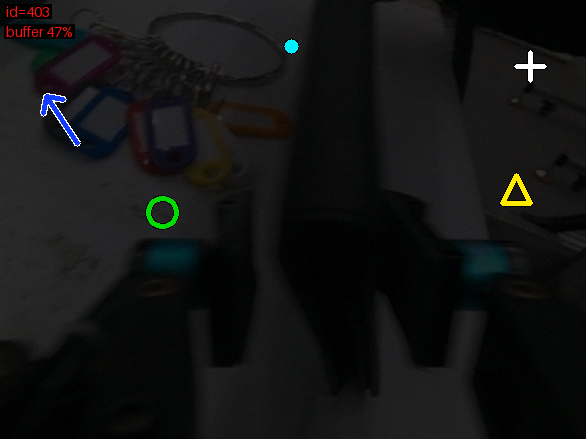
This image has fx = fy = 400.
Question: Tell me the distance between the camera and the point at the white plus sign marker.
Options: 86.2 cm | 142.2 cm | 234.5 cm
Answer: 234.5 cm

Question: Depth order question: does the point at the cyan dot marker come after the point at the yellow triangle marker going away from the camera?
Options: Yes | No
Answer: No

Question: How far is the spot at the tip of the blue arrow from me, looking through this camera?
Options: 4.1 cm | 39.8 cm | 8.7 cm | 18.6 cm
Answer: 18.6 cm

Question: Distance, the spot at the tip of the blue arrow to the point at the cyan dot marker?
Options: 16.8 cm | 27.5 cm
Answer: 16.8 cm

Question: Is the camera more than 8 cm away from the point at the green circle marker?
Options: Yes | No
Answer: Yes

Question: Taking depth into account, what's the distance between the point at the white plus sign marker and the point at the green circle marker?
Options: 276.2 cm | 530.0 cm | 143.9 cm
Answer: 276.2 cm

